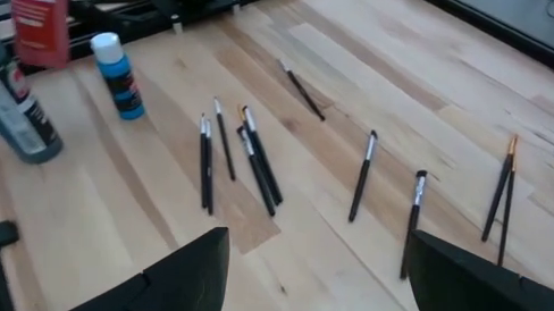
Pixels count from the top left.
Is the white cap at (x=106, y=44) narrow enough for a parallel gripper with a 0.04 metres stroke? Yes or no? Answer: yes
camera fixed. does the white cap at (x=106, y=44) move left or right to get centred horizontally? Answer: right
